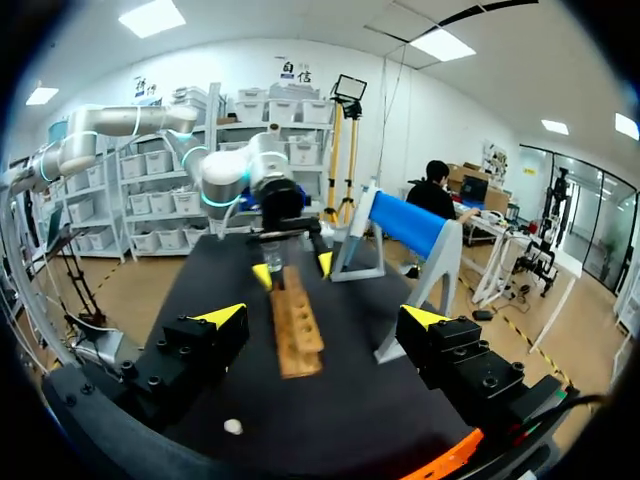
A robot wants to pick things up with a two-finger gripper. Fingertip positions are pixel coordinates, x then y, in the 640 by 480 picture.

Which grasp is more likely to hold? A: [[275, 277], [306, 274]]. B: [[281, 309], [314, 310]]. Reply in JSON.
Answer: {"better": "B", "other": "off_balance"}

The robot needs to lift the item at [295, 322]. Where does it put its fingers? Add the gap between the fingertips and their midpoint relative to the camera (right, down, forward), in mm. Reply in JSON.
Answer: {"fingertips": [[282, 311], [312, 308]], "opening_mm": 59, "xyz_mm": [-52, 147, 386]}

